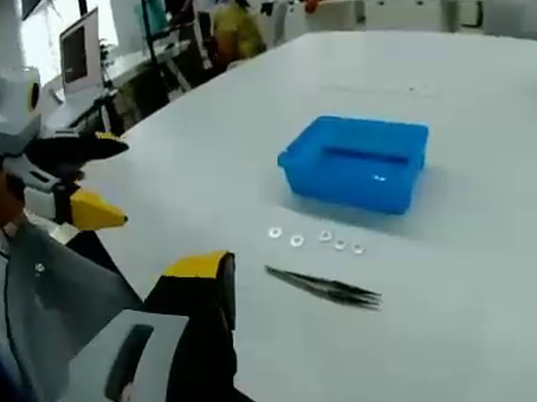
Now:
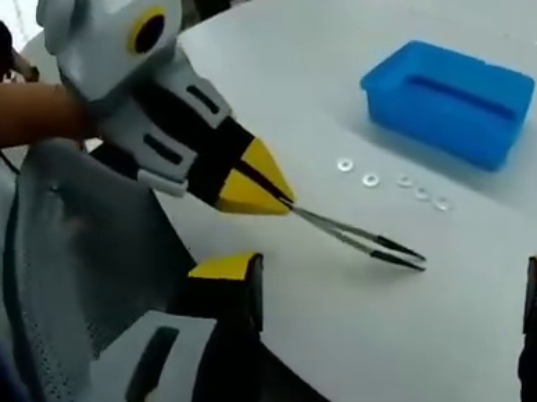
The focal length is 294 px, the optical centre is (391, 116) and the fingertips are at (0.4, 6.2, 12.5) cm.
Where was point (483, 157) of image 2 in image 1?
[388, 204]
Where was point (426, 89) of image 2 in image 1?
[336, 156]
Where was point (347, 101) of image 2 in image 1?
[272, 179]
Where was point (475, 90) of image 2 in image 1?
[376, 148]
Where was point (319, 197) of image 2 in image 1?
[257, 261]
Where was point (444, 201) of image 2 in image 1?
[360, 248]
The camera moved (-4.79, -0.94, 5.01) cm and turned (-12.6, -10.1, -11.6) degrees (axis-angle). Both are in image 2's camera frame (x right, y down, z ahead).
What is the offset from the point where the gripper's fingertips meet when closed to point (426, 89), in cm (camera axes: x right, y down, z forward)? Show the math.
Same point in image 1: (336, 156)
Lens distortion: small
Without the rotation = (336, 156) rotated by (12.6, 10.1, 11.6) degrees = (388, 85)
Parallax in x = 388 - 426 = -38 px
Pixels from centre = 388 - 391 = -3 px
Depth = (focal length · move right - pixels from centre · move ahead) / parallax = (294 · (-4.79) - (-3) · 5.01) / (-38) = (-1408.26 - (-15.03)) / (-38) = -1393.23 / (-38) = 36.7 cm
Right of the camera = (x - centre x) · depth / focal length = (426 - 391) · 36.7 / 294 = 4.4 cm
Down from the camera = (y - centre y) · depth / focal length = (89 - 116) · 36.7 / 294 = -3.4 cm
Offset = (right, down, depth) - fingertips = (4.4, -3.4, 36.7) - (0.4, 6.2, 12.5) = (4.0, -9.6, 24.2) cm
If I closed now, would that point be between the fingertips? no
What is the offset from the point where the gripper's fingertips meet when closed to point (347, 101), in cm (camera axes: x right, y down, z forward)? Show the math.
Same point in image 1: (272, 179)
Lens distortion: too large to triangulate
Depth ≈ 36.2 cm
Right of the camera = (x - centre x) · depth / focal length = (347 - 391) · 36.2 / 294 = -5.4 cm
Down from the camera = (y - centre y) · depth / focal length = (101 - 116) · 36.2 / 294 = -1.8 cm
Offset = (right, down, depth) - fingertips = (-5.4, -1.8, 36.2) - (0.4, 6.2, 12.5) = (-5.8, -8.0, 23.7) cm
If I closed now, would that point be between the fingertips? no
